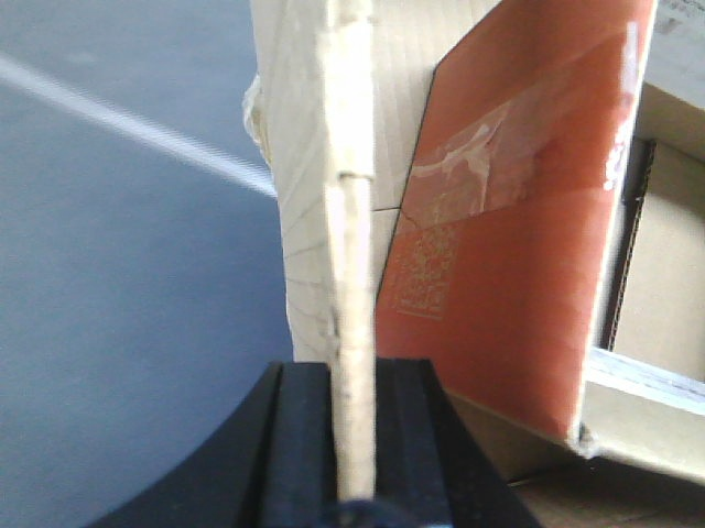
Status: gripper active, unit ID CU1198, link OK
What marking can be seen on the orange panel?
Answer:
A faint square code like a QR code
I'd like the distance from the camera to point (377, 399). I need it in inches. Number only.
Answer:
3.5
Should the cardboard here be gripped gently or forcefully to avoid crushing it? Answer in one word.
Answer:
Gently
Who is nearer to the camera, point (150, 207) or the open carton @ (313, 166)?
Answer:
open carton @ (313, 166)
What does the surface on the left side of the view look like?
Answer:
It is a plain blue-grey surface with a pale line running across it.
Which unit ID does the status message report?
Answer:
CU1198
